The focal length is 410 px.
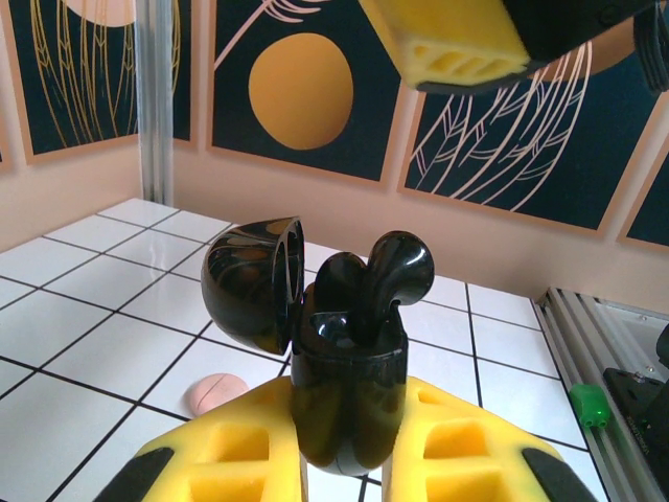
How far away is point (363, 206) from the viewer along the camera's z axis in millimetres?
719

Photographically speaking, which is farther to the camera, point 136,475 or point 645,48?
point 645,48

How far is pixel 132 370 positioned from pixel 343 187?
0.450 m

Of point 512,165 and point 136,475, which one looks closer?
point 136,475

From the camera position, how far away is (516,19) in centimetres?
13.6

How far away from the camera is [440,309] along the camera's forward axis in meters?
0.573

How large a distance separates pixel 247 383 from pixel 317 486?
0.120 meters

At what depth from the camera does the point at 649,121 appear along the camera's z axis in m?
0.574

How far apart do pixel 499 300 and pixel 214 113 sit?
22.13 inches

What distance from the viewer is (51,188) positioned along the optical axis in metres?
0.574

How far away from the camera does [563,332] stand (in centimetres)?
59.1

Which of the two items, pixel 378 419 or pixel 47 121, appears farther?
pixel 47 121

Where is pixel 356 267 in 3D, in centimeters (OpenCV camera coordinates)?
(0.5, 0.3, 9.3)

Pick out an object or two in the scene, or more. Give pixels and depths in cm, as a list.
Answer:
- pink disc (214, 392): 34.9 cm
- glossy black charging case (348, 382): 7.2 cm
- aluminium rail (570, 335): 57.4 cm

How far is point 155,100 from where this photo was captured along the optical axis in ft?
2.328

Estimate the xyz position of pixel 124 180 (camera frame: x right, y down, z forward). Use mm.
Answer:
(-362, -127, 718)

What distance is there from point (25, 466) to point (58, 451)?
20 millimetres

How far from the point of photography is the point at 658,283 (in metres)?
0.654
